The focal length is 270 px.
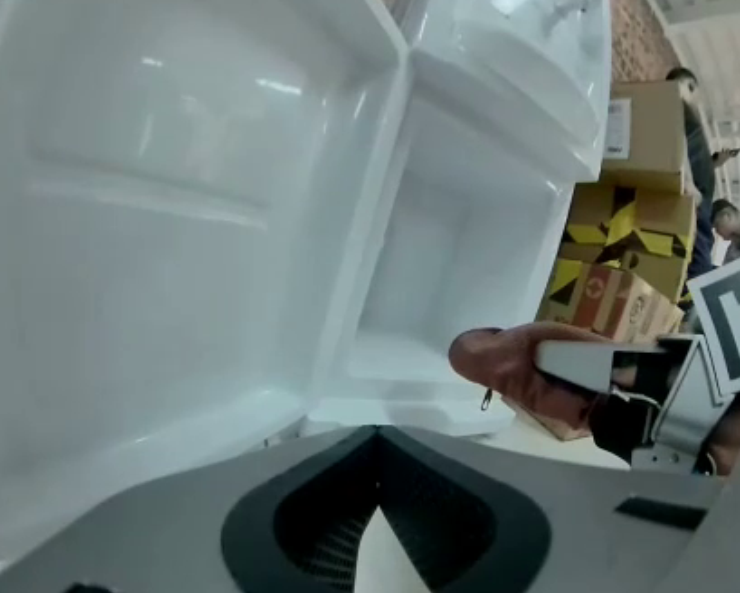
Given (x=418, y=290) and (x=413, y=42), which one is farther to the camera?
(x=418, y=290)

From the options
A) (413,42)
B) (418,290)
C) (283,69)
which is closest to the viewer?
(283,69)

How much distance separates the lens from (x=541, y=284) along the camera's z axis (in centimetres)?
34.6

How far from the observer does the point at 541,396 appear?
18.5cm

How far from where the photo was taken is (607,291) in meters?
0.363

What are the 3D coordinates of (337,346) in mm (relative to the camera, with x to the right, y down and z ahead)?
(-31, 48, 259)

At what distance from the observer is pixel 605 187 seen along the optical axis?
0.504m

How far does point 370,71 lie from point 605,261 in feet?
2.096

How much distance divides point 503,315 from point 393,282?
0.186 meters

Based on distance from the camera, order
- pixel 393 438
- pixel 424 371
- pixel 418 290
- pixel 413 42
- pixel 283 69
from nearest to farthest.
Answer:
pixel 393 438, pixel 283 69, pixel 413 42, pixel 424 371, pixel 418 290

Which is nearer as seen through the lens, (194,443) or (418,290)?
(194,443)

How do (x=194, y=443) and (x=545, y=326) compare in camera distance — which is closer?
(x=194, y=443)

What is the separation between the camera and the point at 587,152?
10.14 inches

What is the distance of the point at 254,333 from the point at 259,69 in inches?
7.20

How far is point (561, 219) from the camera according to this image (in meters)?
0.326

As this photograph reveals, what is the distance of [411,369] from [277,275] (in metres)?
0.227

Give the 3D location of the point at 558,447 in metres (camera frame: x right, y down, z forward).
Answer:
(0.311, 0.255, 0.365)

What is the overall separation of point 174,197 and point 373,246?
0.538 ft

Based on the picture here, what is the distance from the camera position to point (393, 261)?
0.450 m

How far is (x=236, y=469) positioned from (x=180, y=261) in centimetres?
12.4

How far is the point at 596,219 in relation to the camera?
52.6 cm

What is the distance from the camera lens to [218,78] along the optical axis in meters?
0.115

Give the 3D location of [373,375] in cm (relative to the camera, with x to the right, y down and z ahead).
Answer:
(0.4, 9.2, 31.2)
